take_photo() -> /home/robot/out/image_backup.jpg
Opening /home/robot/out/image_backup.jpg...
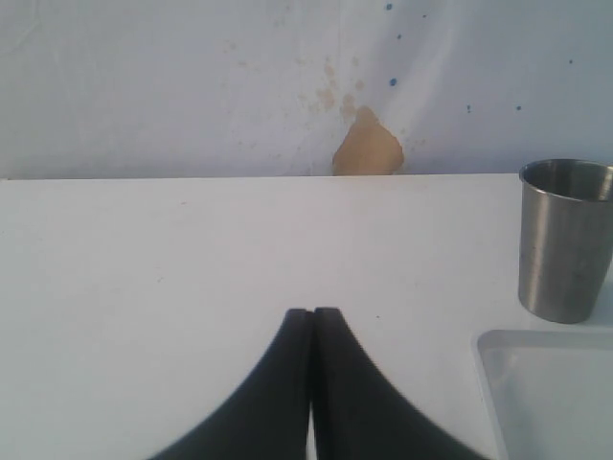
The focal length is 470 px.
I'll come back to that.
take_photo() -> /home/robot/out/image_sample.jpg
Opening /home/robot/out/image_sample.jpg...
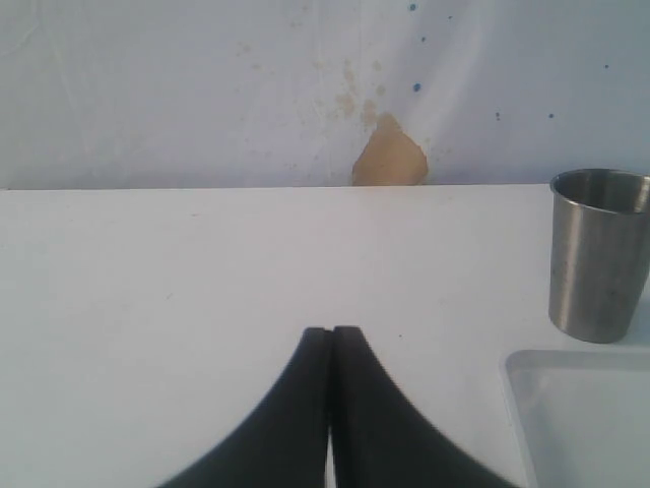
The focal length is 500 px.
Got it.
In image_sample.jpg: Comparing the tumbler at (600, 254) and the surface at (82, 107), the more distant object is the surface at (82, 107).
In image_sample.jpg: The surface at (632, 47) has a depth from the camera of 0.65m.
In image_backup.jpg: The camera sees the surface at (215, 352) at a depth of 0.39m.
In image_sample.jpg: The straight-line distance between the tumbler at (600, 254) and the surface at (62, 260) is 0.54m.
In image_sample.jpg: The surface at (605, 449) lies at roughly 0.32m from the camera.
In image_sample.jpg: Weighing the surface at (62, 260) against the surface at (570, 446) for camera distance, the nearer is the surface at (570, 446).
